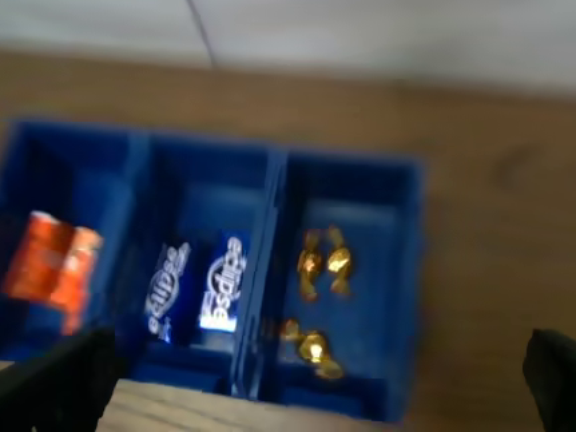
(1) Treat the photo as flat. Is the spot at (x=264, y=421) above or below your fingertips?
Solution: below
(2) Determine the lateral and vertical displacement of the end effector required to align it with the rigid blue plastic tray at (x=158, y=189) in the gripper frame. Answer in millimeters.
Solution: 127 mm left, then 74 mm down
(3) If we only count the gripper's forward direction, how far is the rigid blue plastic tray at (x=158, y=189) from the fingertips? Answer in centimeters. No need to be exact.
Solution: 21 cm
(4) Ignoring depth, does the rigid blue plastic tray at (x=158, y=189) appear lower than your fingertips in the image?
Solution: no
